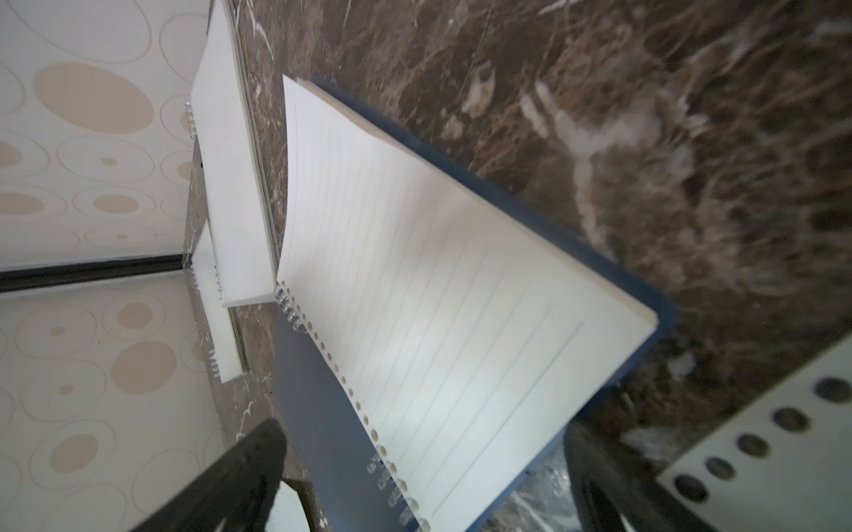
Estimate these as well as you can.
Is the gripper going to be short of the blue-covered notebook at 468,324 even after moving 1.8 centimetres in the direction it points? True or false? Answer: true
